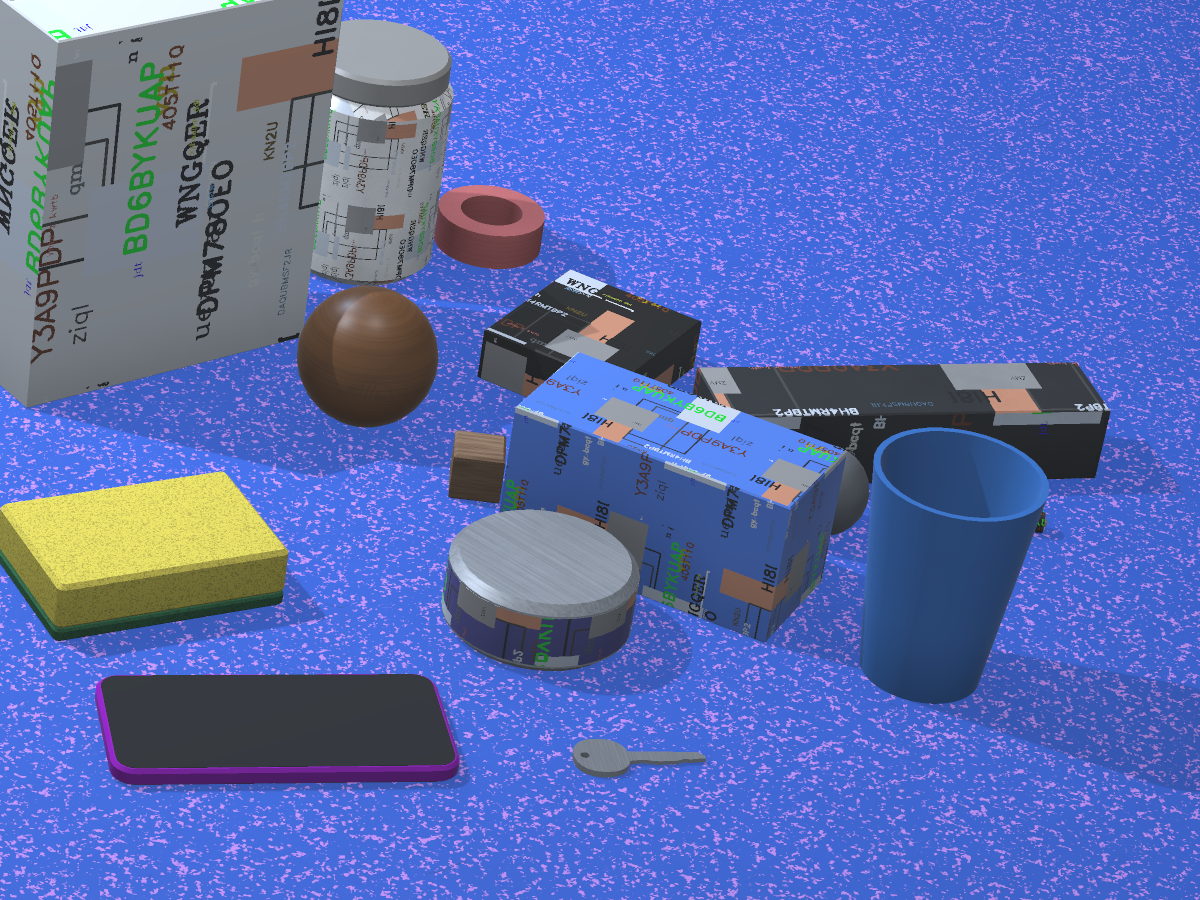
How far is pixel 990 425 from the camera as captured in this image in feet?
6.808

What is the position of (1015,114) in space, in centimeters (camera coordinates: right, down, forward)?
(23.5, -19.0, 245.3)

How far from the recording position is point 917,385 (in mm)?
2083

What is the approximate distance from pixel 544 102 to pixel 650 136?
0.064m

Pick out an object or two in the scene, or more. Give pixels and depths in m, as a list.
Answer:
- ball [367,356]: 2.010 m
- box [681,490]: 1.926 m

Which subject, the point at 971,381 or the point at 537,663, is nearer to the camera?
the point at 537,663

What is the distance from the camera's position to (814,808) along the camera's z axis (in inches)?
72.24

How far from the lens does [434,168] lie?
2.153 meters

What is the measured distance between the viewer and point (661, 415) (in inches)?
77.08

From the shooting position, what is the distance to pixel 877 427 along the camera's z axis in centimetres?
205.8

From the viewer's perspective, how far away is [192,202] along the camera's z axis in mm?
2027

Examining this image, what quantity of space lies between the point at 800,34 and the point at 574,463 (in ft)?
2.047

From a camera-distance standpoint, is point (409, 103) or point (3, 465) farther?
point (409, 103)

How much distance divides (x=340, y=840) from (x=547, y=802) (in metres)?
0.095

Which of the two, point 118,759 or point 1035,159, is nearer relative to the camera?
point 118,759

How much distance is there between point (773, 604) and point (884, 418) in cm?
16.2

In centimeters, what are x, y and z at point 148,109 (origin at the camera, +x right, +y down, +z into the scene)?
(-20.6, -15.6, 198.1)

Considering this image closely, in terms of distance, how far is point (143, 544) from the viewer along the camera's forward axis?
1884mm
